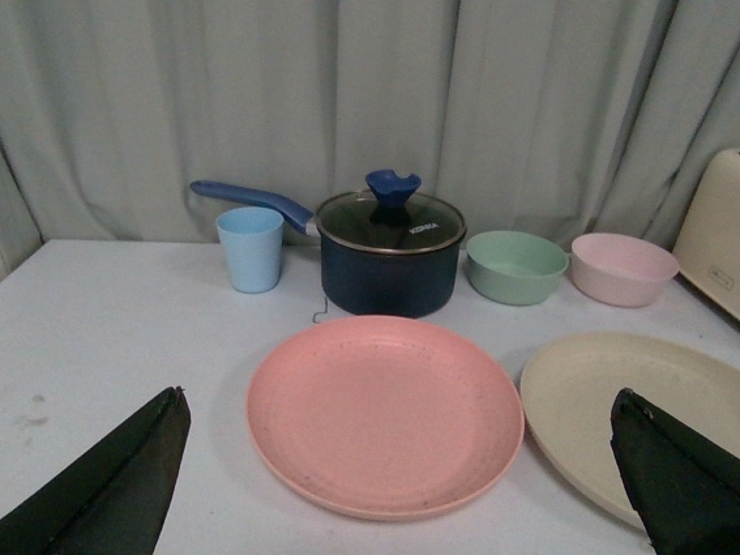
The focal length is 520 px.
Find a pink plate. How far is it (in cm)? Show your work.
Pixel: (386, 418)
Endpoints: (248, 418), (522, 418)
Size in pixels = 522 - 248 = 274 px
Actual size: about 22.1 cm
Depth = focal length * actual size / size in pixels = 520 * 22.1 / 274 = 41.9 cm
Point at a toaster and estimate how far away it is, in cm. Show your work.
Pixel: (717, 246)
Endpoints: (715, 154), (715, 302)
Size in pixels = 302 - 154 = 148 px
Actual size: about 17.2 cm
Depth = focal length * actual size / size in pixels = 520 * 17.2 / 148 = 60.4 cm
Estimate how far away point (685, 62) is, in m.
0.553
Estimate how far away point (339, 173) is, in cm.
64.2
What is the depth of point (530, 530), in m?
0.363
